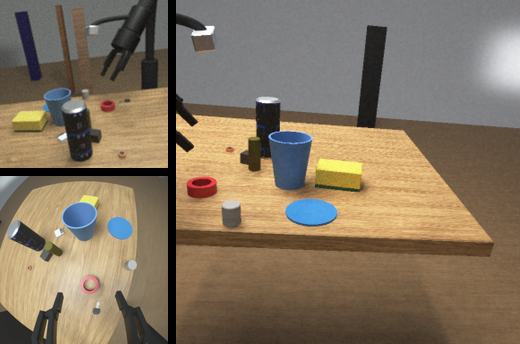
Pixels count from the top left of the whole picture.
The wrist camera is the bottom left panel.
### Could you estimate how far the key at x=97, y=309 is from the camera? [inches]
about 8.4 in

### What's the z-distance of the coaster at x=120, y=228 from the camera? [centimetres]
about 24.5 cm

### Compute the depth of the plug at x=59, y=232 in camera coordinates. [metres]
about 0.266 m

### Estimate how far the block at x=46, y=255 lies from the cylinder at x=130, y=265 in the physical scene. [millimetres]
about 238 mm

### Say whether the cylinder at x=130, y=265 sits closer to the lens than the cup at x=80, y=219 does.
yes

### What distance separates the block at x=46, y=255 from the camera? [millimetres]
about 243 mm

